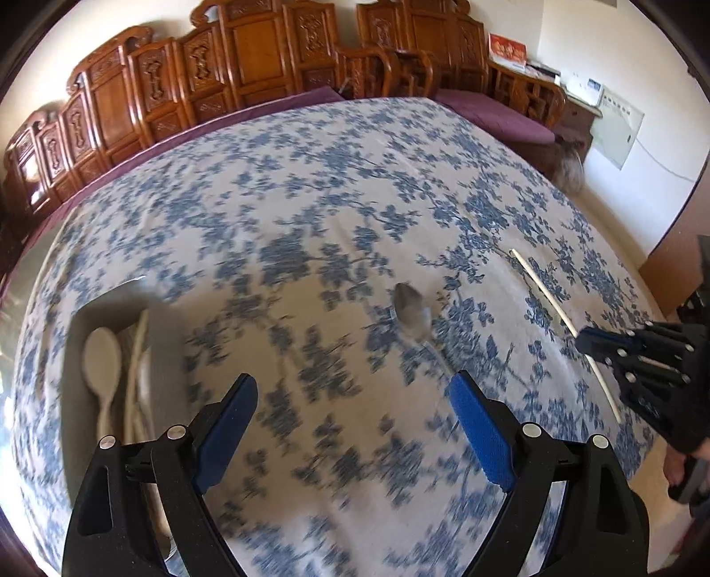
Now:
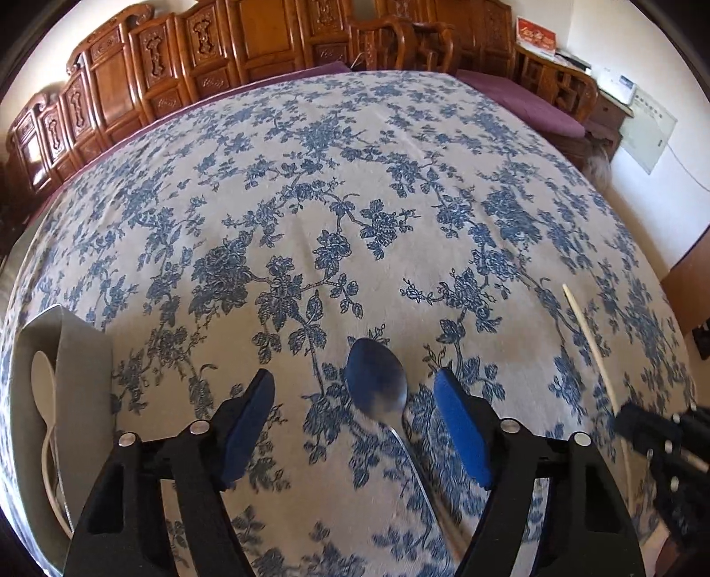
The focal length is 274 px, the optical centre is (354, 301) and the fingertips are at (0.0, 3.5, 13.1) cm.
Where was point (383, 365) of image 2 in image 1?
[413, 301]
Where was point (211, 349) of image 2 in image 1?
[287, 305]
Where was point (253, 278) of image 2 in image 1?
[312, 258]
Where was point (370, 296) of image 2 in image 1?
[397, 264]
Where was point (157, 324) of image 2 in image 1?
[230, 295]
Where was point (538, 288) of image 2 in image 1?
[507, 256]
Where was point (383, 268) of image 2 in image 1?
[402, 248]
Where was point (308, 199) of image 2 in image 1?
[340, 206]
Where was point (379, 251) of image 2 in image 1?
[398, 238]
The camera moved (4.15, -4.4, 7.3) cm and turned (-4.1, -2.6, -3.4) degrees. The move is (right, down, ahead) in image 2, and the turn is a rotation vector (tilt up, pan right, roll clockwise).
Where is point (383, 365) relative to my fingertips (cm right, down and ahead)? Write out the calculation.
In image 1: (413, 301)
Lens distortion: small
With the camera's turn undone = (413, 301) rotated by (4.1, 2.6, 3.4) degrees = (427, 285)
Shift in y = 285 - 365 = -80 px
Pixels from centre = 285 - 301 = -16 px
Depth = (focal length * move down - pixels from centre * move ahead) / shift = (274 * (-4.4) - (-16) * 7.3) / (-80) = (-1205.6 - (-116.8)) / (-80) = -1088.8 / (-80) = 13.6 cm
Right of the camera = (x - centre x) * depth / focal length = (383 - 354) * 13.6 / 274 = 1.4 cm
Down from the camera = (y - centre y) * depth / focal length = (365 - 301) * 13.6 / 274 = 3.2 cm
Offset = (right, down, depth) - fingertips = (1.4, 3.2, 13.6) - (0.0, 3.5, 13.1) = (1.4, -0.3, 0.5) cm
Between the fingers? maybe
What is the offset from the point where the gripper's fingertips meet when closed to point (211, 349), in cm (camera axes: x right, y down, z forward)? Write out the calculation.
In image 1: (287, 305)
Lens distortion: too large to triangulate
Estimated depth ~ 14.7 cm
Right of the camera ~ -8.6 cm
Down from the camera ~ 2.9 cm
Offset = (right, down, depth) - fingertips = (-8.6, 2.9, 14.7) - (0.0, 3.5, 13.1) = (-8.6, -0.6, 1.6) cm
Between the fingers? no
